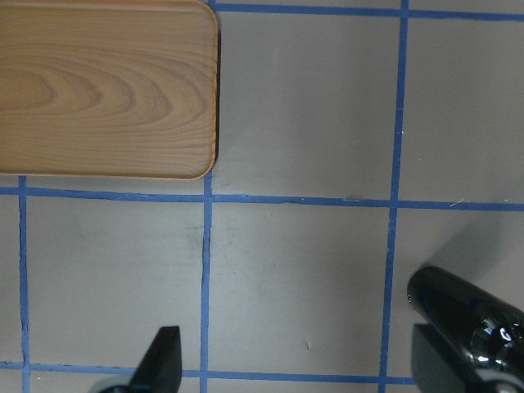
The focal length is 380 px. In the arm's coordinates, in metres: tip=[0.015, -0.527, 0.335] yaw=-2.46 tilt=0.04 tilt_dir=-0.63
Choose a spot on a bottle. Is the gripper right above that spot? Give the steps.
Bottle: pixel (467, 323)
Spot straight below the gripper: (276, 224)
Error right in the image ≈ 0.180 m
Error up in the image ≈ -0.079 m
Image right, in the arm's axes = (cos(yaw), sin(yaw)) = (cos(-2.46), sin(-2.46)) = (-0.777, -0.630)
Image up, in the arm's axes = (-sin(yaw), cos(yaw)) = (0.630, -0.777)
Move = error right × image right + error up × image up = 0.180 × (-0.777, -0.630) + (-0.079) × (0.630, -0.777) = (-0.190, -0.052) m
Goal = tip + move = (0.015, -0.527) + (-0.190, -0.052) = (-0.175, -0.579) m
Length of the move = √((-0.190)² + (-0.052)²) = 0.197 m
Lined up (within 0.02 m)? 0.197 ≥ 0.02, so no
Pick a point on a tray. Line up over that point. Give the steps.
Tray: pixel (106, 87)
Spot straight below the gripper: (276, 224)
Error right in the image ≈ -0.217 m
Error up in the image ≈ 0.179 m
Image right, in the arm's axes = (cos(yaw), sin(yaw)) = (cos(-2.46), sin(-2.46)) = (-0.777, -0.630)
Image up, in the arm's axes = (-sin(yaw), cos(yaw)) = (0.630, -0.777)
Move = error right × image right + error up × image up = -0.217 × (-0.777, -0.630) + 0.179 × (0.630, -0.777) = (0.281, -0.002) m
Goal = tip + move = (0.015, -0.527) + (0.281, -0.002) = (0.296, -0.529) m
Length of the move = √(0.281² + (-0.002)²) = 0.281 m
Lined up to begin with (within 0.02 m)? 0.281 ≥ 0.02, so no
